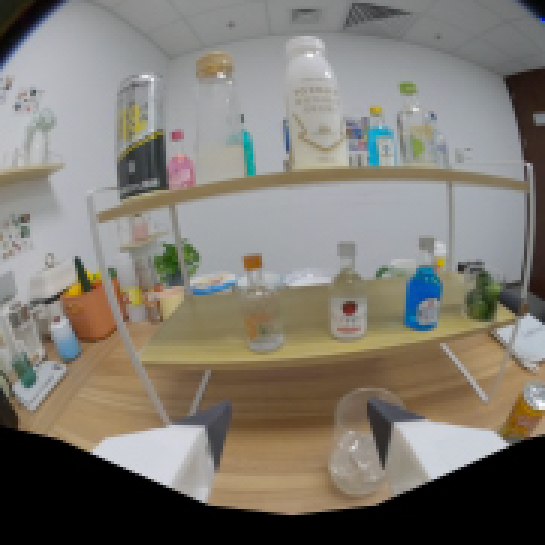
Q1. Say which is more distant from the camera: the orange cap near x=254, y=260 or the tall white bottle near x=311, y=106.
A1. The orange cap.

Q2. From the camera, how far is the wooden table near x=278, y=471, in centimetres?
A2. Somewhere near 26.0 cm.

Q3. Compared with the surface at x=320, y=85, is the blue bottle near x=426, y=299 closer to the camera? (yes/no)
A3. No.

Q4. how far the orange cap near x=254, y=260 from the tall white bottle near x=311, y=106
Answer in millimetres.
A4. Roughly 148 mm in a straight line.

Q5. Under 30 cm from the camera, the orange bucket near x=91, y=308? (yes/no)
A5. No.

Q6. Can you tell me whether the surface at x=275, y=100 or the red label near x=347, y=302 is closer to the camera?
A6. The red label near x=347, y=302 is closest.

